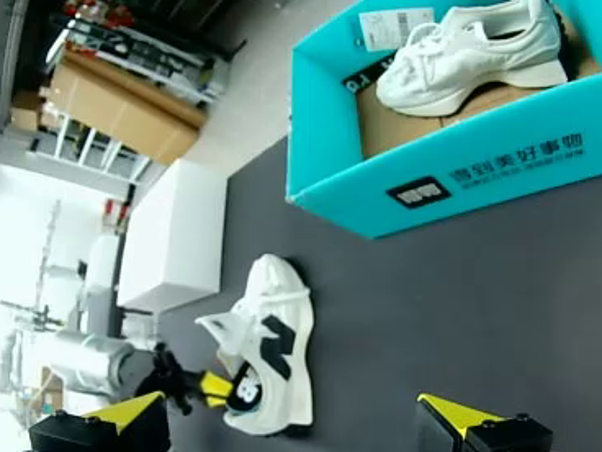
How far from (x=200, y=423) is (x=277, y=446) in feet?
0.906

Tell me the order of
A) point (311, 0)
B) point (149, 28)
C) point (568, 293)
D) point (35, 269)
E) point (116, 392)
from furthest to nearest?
point (35, 269), point (149, 28), point (311, 0), point (116, 392), point (568, 293)

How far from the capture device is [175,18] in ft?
12.785

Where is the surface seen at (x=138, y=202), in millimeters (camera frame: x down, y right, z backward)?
(-390, -2271, -4493)

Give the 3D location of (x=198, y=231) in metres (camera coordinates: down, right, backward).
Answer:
(0.009, -0.229, -0.757)

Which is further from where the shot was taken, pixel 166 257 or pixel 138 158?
pixel 138 158

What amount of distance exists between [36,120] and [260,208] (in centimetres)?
479.4

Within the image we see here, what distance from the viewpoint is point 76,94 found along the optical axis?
2827 millimetres

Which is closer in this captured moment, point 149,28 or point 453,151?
point 453,151

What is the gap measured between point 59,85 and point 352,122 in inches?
141.14

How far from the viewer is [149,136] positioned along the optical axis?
3.434 meters

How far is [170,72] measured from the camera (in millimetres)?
3145

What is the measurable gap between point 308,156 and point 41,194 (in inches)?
200.91

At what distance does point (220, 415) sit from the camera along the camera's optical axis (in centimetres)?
62.4

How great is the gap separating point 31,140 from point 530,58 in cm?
569.3

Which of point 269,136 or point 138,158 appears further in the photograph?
point 138,158

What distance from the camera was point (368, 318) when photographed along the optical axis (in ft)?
1.463

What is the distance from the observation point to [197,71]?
3.361m

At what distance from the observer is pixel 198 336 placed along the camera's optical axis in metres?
0.769

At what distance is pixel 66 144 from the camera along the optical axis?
425.6 centimetres

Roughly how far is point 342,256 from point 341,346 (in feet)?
0.439

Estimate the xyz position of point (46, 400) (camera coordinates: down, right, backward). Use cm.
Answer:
(195.6, -307.2, -292.0)

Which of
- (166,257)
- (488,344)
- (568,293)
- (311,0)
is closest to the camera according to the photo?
(568,293)
